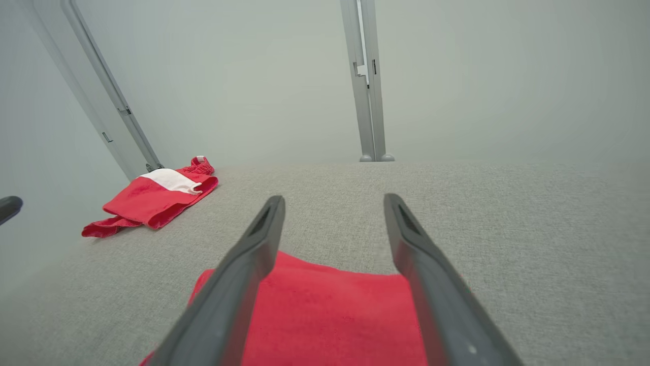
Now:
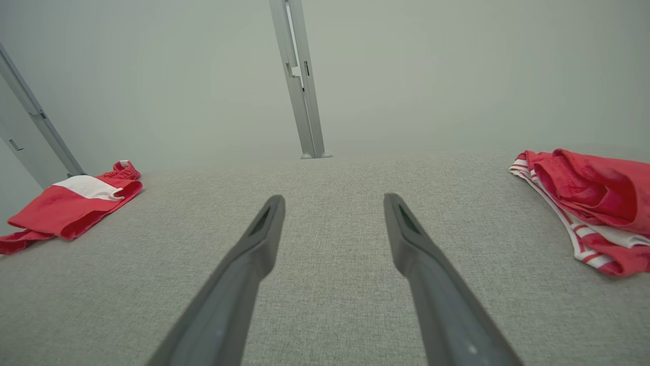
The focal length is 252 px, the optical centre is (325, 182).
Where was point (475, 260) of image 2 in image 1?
[604, 298]
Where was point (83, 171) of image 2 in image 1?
[160, 162]
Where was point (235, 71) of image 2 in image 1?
[301, 71]
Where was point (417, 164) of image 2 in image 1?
[510, 175]
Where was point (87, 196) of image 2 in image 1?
[169, 188]
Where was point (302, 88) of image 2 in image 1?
[368, 87]
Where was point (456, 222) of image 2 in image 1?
[573, 249]
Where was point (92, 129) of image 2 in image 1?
[169, 125]
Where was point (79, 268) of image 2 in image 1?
[165, 258]
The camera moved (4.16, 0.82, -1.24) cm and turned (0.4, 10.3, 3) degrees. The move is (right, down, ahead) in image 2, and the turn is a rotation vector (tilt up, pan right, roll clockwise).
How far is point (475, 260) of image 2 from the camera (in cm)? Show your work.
Same point in image 1: (604, 298)
Lens distortion: too large to triangulate
Depth by eye ≈ 21.6 cm
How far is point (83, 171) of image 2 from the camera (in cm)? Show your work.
Same point in image 1: (160, 162)
Lens distortion: too large to triangulate
Depth by eye ≈ 100.5 cm
